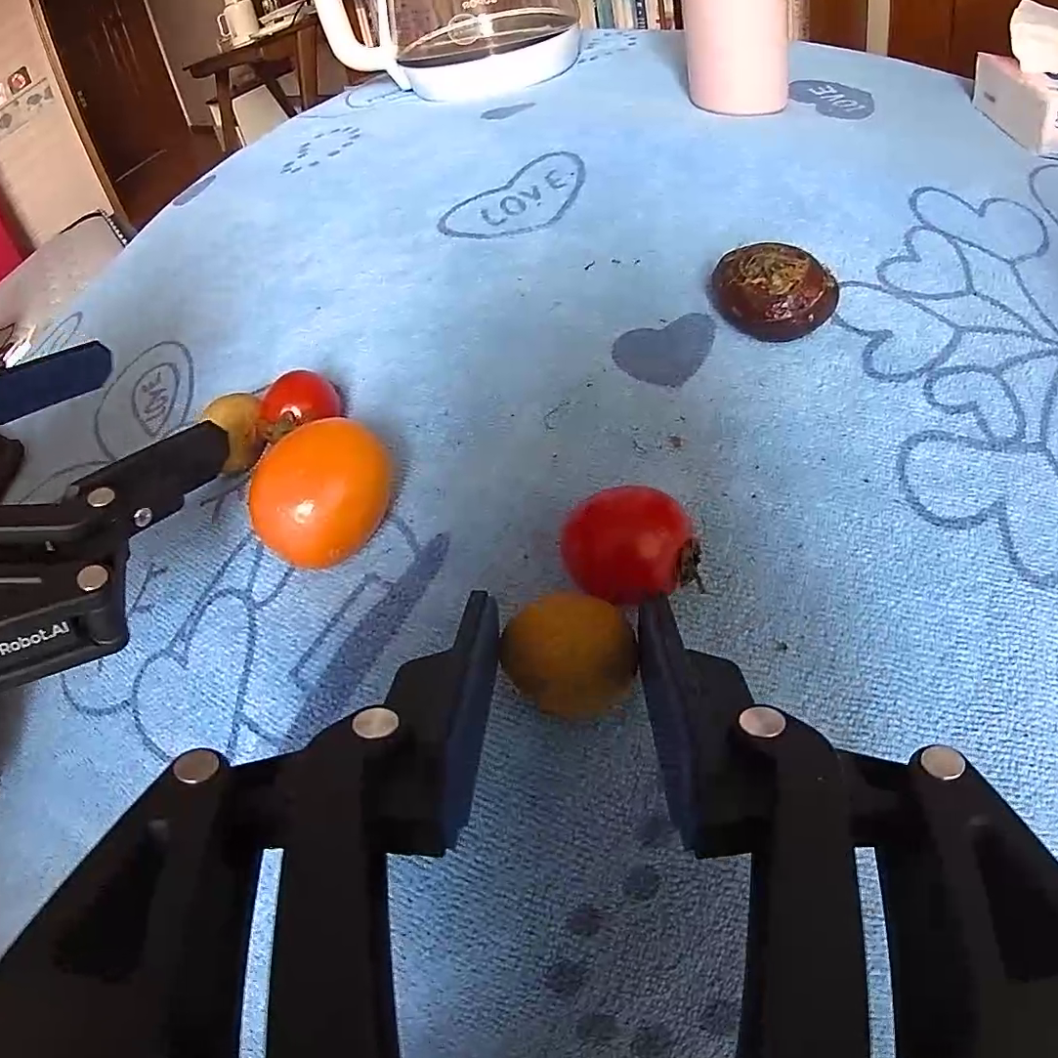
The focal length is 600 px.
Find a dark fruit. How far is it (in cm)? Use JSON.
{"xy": [767, 289], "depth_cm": 17.4}
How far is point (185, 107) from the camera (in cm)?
356.4
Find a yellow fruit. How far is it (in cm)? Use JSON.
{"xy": [567, 651], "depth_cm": 10.7}
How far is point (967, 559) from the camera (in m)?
0.13
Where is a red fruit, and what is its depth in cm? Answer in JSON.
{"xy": [626, 545], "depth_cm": 12.4}
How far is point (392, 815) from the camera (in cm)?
6.4
